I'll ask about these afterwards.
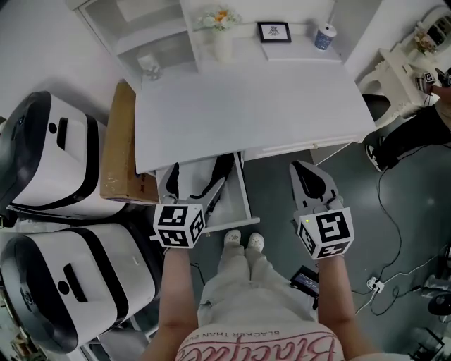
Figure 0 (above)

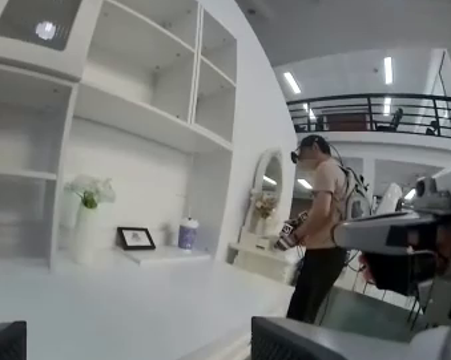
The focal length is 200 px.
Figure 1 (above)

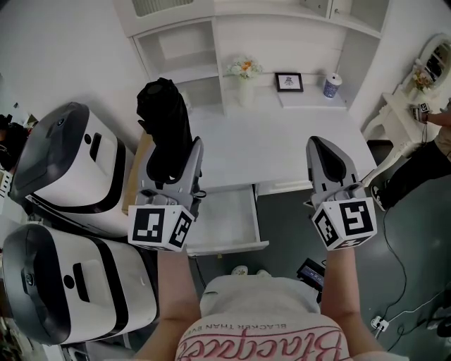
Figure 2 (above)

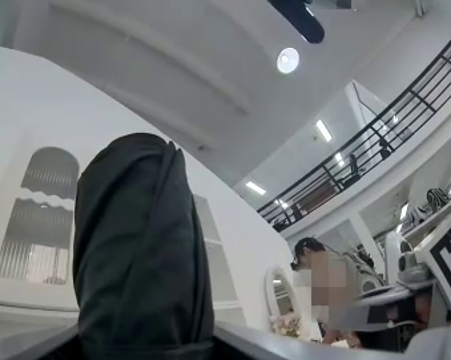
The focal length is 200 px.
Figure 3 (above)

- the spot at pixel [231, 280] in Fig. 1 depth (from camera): 63.3 centimetres
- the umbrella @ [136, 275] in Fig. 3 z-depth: 6.6 centimetres
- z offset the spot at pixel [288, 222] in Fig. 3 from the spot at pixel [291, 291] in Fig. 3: 340.6 centimetres
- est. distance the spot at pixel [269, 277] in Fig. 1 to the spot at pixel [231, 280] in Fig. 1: 78.0 centimetres
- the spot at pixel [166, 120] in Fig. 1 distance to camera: 66.5 centimetres
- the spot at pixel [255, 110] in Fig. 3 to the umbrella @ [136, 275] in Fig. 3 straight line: 595.6 centimetres
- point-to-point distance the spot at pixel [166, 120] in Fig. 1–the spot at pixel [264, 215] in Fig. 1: 114.4 centimetres
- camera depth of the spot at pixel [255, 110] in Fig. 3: 565.5 centimetres
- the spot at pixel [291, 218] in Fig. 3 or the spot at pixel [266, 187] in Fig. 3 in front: The spot at pixel [291, 218] in Fig. 3
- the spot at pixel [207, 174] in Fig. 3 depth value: 222.7 centimetres
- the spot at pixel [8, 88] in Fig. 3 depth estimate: 88.1 centimetres
